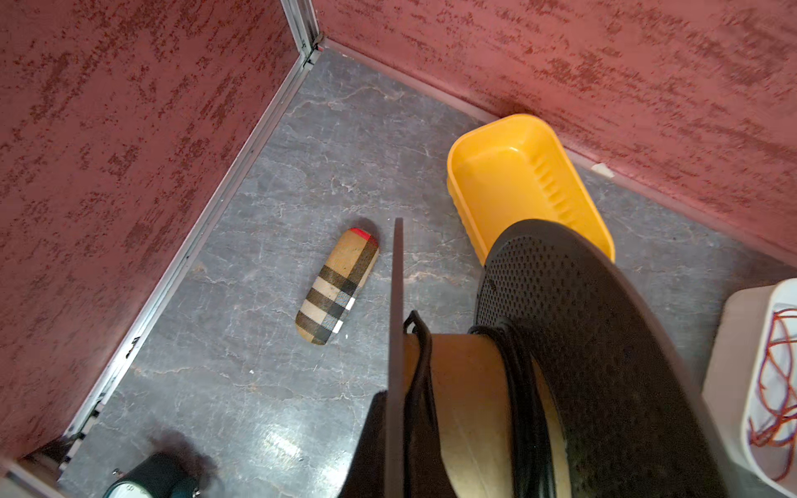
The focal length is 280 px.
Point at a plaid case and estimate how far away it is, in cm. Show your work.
Location: (325, 308)
Edges: (318, 276), (356, 296)
Apparent size = √((356 − 318)² + (296 − 276)²) = 43 px
True size ≈ 5.7 cm
Depth = focal length × true size ÷ apparent size = 280 × 5.7 ÷ 43 = 37.1 cm
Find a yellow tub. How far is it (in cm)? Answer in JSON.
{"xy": [513, 177], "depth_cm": 44.8}
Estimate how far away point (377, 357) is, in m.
0.40
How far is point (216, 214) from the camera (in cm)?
43.9
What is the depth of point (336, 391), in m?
0.39
